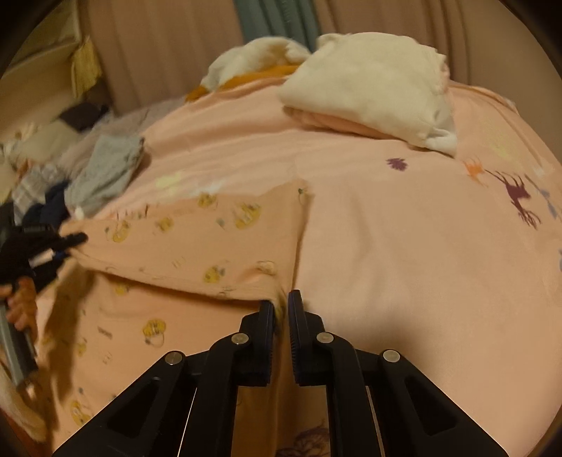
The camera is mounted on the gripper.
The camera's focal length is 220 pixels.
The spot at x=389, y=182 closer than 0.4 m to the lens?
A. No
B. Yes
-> B.
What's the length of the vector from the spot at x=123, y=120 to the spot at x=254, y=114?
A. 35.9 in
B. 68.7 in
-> A.
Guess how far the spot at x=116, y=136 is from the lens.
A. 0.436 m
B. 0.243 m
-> A.
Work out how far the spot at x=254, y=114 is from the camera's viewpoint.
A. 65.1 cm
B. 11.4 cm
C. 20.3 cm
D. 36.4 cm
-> D.
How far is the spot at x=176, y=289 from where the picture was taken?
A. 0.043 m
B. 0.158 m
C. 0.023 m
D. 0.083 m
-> B.
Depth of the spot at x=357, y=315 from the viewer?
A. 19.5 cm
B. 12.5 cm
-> B.
